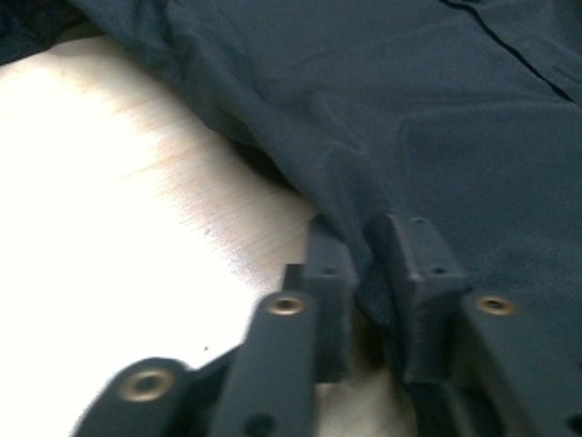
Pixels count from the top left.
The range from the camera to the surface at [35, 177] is 0.130 metres.
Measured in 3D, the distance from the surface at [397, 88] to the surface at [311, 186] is 0.090 metres.
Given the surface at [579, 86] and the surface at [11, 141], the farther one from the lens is the surface at [579, 86].
